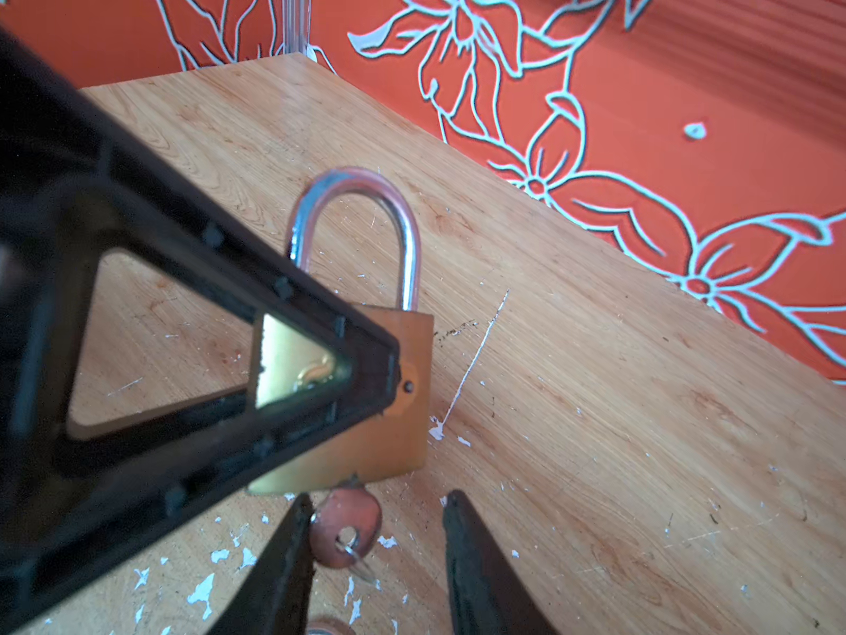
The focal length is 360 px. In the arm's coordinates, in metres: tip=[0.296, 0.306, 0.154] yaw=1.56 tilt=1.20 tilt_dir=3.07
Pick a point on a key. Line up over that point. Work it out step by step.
Key: pixel (345, 528)
Spot straight below the gripper: (377, 509)
Error right in the image ≈ -0.009 m
Error up in the image ≈ -0.005 m
Image right, in the arm's axes = (cos(yaw), sin(yaw)) = (cos(1.56), sin(1.56)) = (0.011, 1.000)
Image up, in the arm's axes = (-sin(yaw), cos(yaw)) = (-1.000, 0.011)
Move = error right · image right + error up · image up = -0.009 · (0.011, 1.000) + (-0.005) · (-1.000, 0.011) = (0.005, -0.009) m
Target = tip + move = (0.296, 0.306) + (0.005, -0.009) = (0.301, 0.297) m
Length of the move = √(0.005² + (-0.009)²) = 0.010 m
Already lined up (within 0.02 m)? 0.010 < 0.02, so yes
